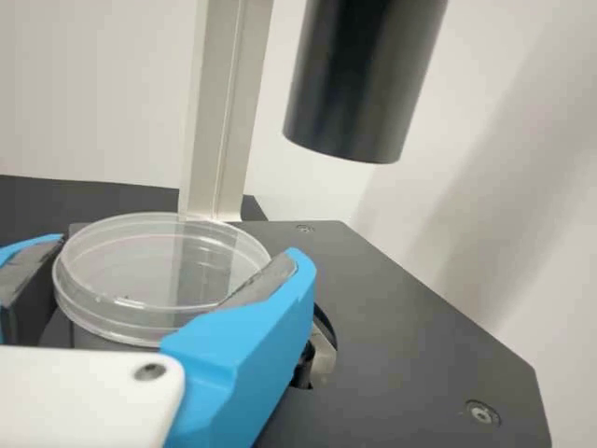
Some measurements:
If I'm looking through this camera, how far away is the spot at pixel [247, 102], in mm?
269 millimeters.
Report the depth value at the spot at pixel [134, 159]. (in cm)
Somewhere near 68.2 centimeters.
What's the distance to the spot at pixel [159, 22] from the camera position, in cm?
Its depth is about 61.2 centimeters.
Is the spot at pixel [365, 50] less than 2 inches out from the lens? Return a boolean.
false
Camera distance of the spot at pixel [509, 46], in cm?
The camera is 24.3 centimeters from the spot at pixel [509, 46].
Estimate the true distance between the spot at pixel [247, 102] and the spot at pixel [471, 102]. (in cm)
They're about 14.7 centimeters apart.
